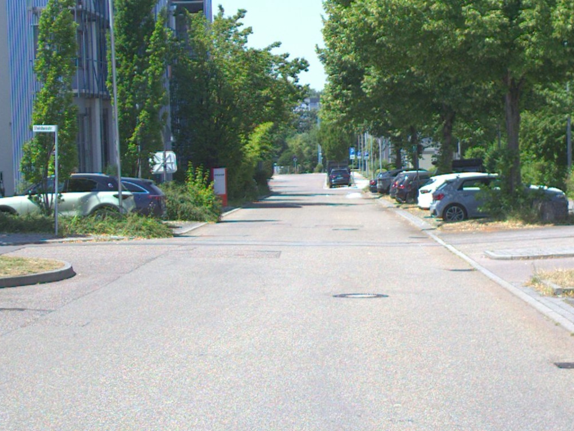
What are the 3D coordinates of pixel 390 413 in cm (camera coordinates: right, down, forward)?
(73, 137, 1364)

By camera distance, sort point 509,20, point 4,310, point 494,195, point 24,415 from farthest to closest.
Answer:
point 494,195, point 509,20, point 4,310, point 24,415

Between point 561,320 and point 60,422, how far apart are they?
1036 cm

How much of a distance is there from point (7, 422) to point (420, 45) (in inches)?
1550

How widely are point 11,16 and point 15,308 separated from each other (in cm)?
3770

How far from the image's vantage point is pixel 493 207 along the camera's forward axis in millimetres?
56842

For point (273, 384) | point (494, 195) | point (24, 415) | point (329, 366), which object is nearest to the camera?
point (24, 415)

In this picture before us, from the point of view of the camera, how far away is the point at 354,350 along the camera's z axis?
1865 cm

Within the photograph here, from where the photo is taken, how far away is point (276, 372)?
16748mm

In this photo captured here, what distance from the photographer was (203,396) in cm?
1470

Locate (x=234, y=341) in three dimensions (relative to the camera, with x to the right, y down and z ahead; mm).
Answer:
(-532, 1262, 19774)

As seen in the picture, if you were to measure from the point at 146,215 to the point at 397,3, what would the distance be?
8617 millimetres

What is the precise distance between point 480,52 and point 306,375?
38079 mm

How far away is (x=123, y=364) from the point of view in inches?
684

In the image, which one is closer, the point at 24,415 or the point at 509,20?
the point at 24,415

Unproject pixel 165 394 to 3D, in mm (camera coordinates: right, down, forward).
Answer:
(-924, 1350, 14861)

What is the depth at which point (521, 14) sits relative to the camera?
4964 centimetres

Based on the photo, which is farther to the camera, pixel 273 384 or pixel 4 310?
pixel 4 310

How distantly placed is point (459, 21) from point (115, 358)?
33805mm

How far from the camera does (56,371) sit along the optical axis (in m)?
16.8

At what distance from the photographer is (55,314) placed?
23.6 metres

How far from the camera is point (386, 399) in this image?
14648mm

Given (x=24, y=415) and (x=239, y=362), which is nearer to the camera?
(x=24, y=415)
